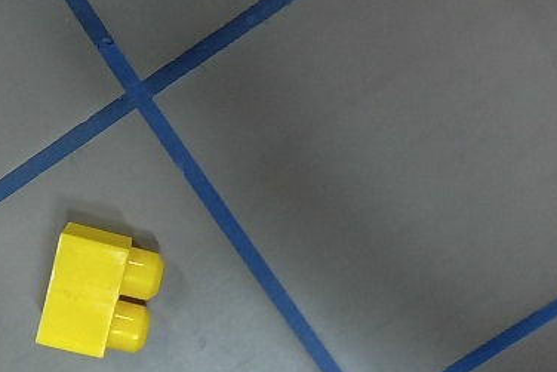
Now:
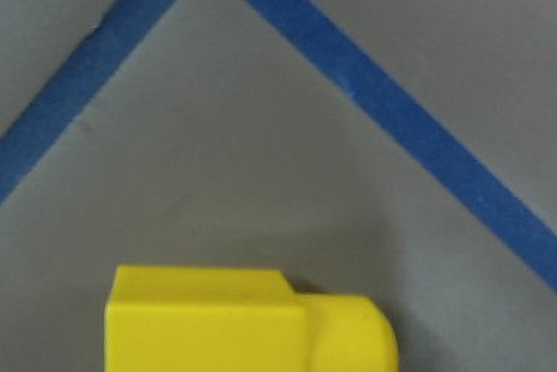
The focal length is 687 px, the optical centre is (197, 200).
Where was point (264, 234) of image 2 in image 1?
[135, 220]
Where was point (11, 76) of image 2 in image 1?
[45, 130]
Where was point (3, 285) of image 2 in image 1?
[20, 215]
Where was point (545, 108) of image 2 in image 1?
[260, 196]
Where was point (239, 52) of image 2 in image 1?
[141, 144]
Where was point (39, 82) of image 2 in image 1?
[56, 136]
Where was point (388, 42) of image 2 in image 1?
[202, 154]
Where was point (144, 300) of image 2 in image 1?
[77, 233]
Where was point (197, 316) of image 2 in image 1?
[95, 243]
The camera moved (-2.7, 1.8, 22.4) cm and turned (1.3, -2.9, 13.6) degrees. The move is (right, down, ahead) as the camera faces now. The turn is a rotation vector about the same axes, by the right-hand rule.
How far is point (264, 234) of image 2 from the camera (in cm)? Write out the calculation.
Same point in image 1: (135, 220)
Lens distortion: small
With the camera's turn undone = (135, 220) rotated by (-1.3, 2.9, -13.6) degrees = (178, 245)
Shift in x = 178 − 264 = -86 px
Pixels from centre = 178 − 197 = -19 px
Depth = (focal length × move right − pixels from centre × move ahead) ÷ shift = (687 × (-2.7) − (-19) × 22.4) ÷ (-86) = (-1854.9 − (-425.6)) ÷ (-86) = -1429.3 ÷ (-86) = 16.6 cm
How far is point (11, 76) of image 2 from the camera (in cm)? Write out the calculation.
Same point in image 1: (45, 130)
Lens distortion: small
With the camera's turn undone = (45, 130) rotated by (-1.3, 2.9, -13.6) degrees = (71, 179)
Shift in y = 179 − 76 = 103 px
Pixels from centre = 179 − 200 = -21 px
Depth = (focal length × move down − pixels from centre × move ahead) ÷ shift = (687 × 1.8 − (-21) × 22.4) ÷ 103 = (1236.6 − (-470.4)) ÷ 103 = 1707 ÷ 103 = 16.6 cm
